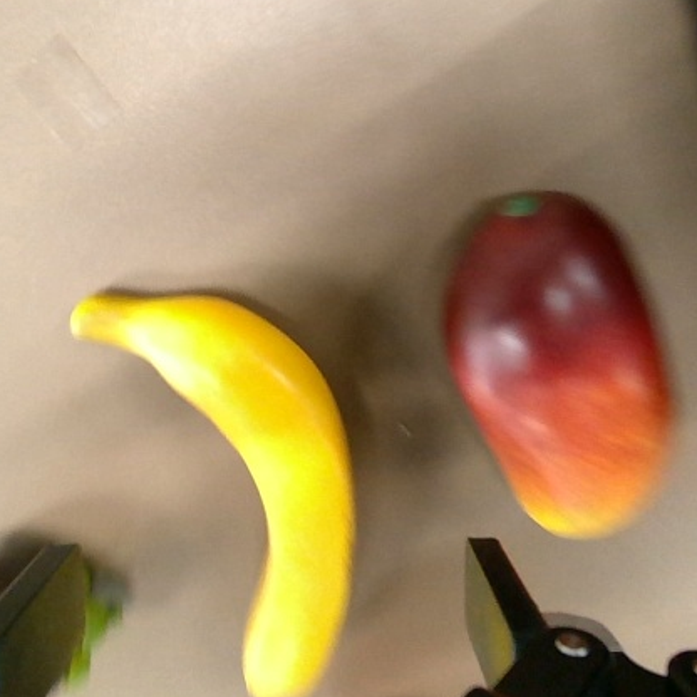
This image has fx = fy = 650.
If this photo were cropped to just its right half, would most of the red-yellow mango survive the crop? yes
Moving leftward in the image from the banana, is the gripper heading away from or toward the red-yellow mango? away from
